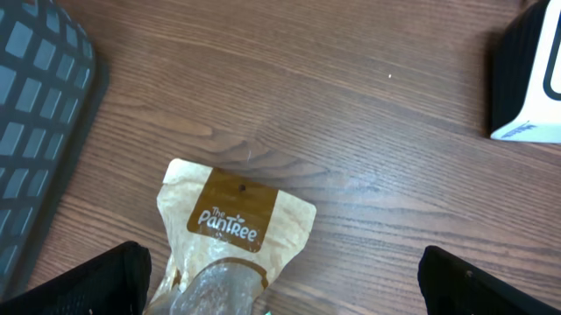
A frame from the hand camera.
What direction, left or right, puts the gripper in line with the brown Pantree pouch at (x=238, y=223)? left
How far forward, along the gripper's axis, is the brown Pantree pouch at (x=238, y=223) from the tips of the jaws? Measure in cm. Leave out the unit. 13.0
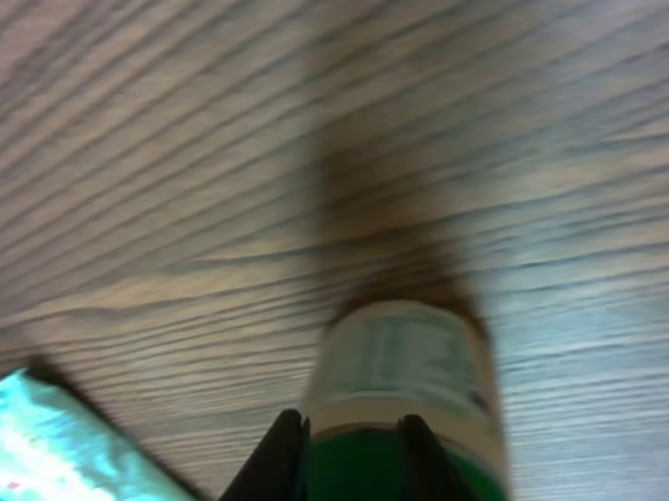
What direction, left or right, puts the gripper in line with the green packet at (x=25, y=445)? left
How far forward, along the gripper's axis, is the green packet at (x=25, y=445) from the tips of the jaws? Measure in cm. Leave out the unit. 7.6
